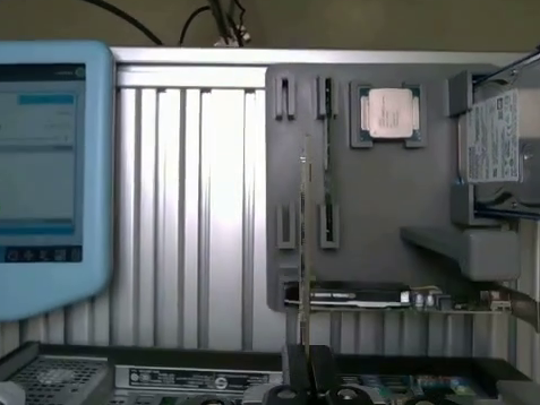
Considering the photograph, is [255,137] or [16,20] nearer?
[255,137]

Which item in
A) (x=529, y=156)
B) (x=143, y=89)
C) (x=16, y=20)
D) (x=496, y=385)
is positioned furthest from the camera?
(x=16, y=20)

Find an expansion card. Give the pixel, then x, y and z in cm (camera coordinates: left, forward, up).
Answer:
[385, 299], at (-8.1, 31.6, -6.8)

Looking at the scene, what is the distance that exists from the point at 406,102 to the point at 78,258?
0.984ft

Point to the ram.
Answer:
[303, 239]

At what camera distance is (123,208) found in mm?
396

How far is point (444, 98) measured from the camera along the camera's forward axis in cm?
38.8

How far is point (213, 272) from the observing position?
40.0cm

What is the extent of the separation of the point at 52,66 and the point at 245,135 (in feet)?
0.557

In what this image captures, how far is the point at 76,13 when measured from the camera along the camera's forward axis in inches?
48.18

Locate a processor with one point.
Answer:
(390, 111)

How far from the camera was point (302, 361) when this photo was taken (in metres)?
0.132

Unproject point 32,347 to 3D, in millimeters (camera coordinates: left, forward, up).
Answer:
(203, 382, -124)

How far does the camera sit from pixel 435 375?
37.7 centimetres

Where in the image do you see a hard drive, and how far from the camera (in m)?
(520,143), 0.290 m

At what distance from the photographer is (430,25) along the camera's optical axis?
4.047ft

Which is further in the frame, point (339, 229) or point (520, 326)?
point (520, 326)

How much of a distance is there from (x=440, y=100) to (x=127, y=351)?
0.349m

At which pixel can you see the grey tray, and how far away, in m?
(385, 206), 0.390 m

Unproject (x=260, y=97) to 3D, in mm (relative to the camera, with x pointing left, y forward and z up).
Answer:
(8, 396, 94)

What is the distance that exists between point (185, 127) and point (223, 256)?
0.396 ft

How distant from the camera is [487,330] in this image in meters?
0.401
